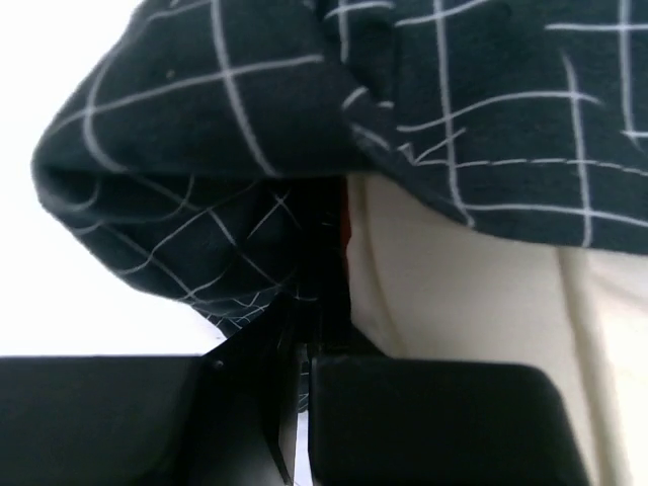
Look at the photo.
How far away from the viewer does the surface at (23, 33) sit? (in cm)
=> Roughly 18.4 cm
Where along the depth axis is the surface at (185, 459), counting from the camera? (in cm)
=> Roughly 3.8 cm
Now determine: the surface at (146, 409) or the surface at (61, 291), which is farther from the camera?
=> The surface at (61, 291)
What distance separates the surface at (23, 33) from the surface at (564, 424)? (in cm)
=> Roughly 24.8 cm
